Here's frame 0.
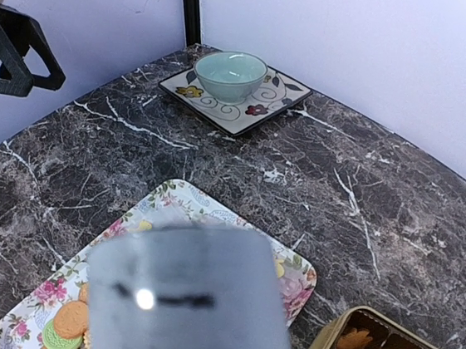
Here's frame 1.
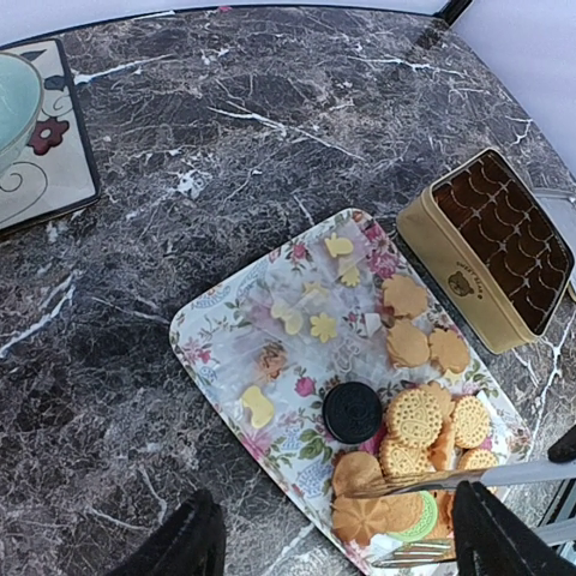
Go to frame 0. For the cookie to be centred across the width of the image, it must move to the right.
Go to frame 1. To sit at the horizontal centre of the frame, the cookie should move left.
